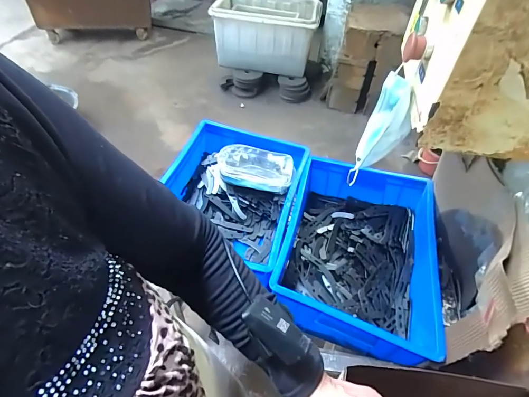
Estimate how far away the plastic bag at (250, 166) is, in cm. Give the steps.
Edge pixels: (216, 159), (292, 175)
Actual span ≈ 20.0 cm
Apparent span = √((292 − 216)² + (175 − 159)²) = 78 px
Focal length ≈ 330 px
Distance = focal length × actual span ÷ apparent span = 330 × 20.0 ÷ 78 = 84.6 cm
